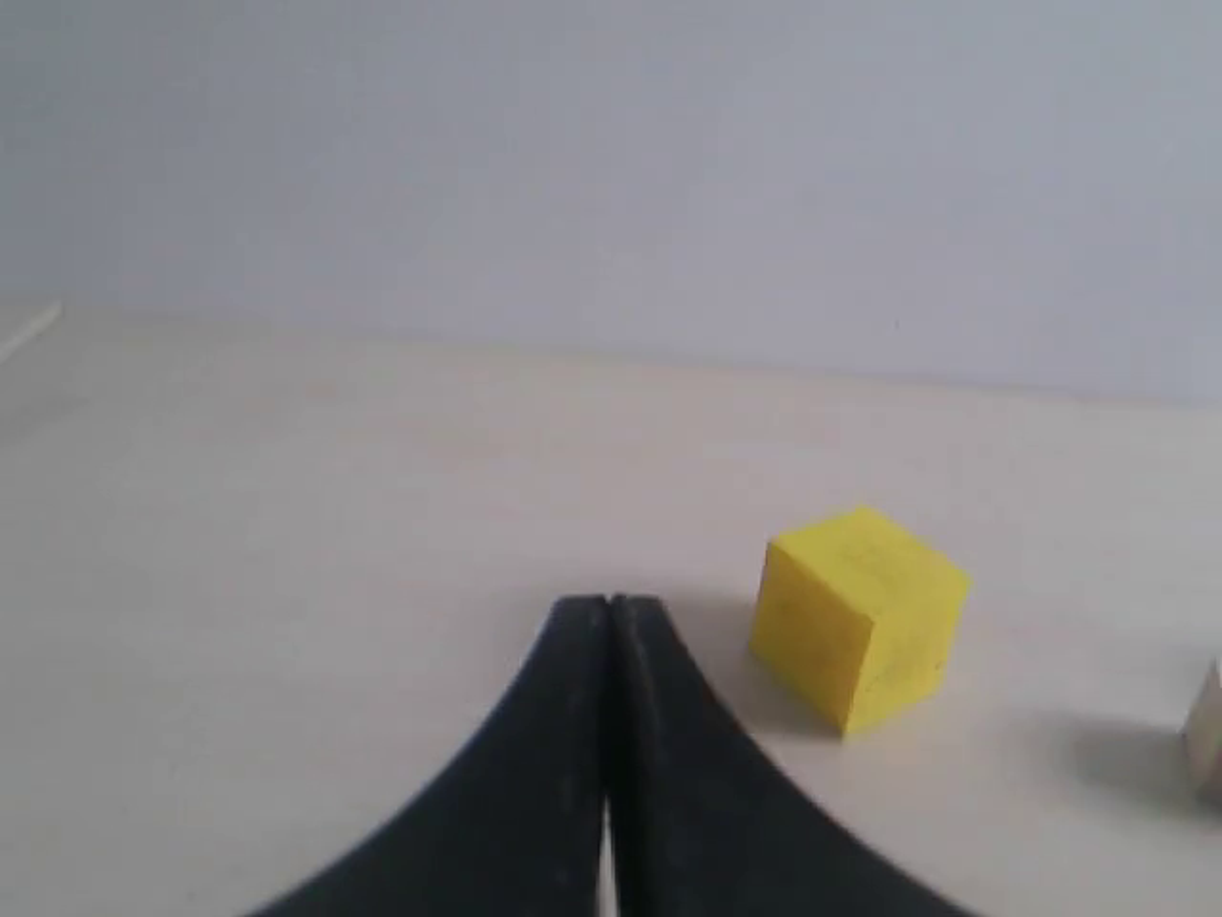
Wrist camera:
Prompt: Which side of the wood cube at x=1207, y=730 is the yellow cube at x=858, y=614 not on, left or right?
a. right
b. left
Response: a.

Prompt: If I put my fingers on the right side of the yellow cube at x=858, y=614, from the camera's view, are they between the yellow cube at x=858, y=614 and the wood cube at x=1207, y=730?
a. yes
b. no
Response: a.

